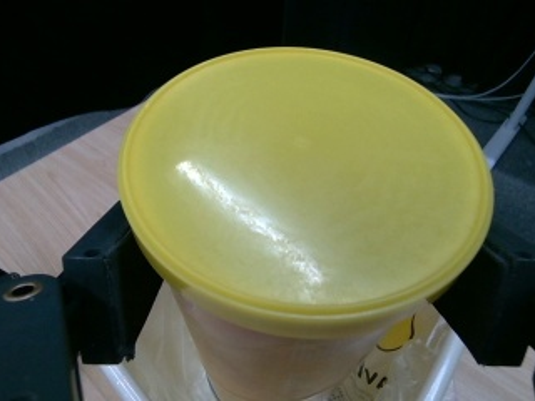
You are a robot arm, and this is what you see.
Question: I'm wondering whether the yellow lid at [306, 187] is less wide than 11cm.
Answer: Yes

Question: Checking: how far is the yellow lid at [306, 187] from my camera right now? Report lengths in centimeters. Round it. Just the number.
Answer: 7

